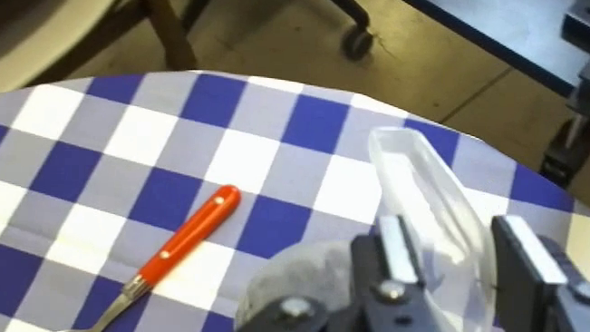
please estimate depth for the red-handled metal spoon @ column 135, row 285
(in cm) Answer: approximately 43.7 cm
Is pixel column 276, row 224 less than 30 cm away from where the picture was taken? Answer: nope
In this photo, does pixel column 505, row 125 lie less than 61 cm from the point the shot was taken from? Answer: nope
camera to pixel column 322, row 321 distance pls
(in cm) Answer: approximately 11.7 cm
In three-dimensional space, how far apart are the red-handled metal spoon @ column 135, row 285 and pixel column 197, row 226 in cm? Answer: approximately 5.5 cm
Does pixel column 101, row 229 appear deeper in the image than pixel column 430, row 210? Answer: yep
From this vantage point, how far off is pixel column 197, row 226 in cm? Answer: approximately 45.3 cm
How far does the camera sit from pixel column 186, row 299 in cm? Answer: approximately 43.8 cm
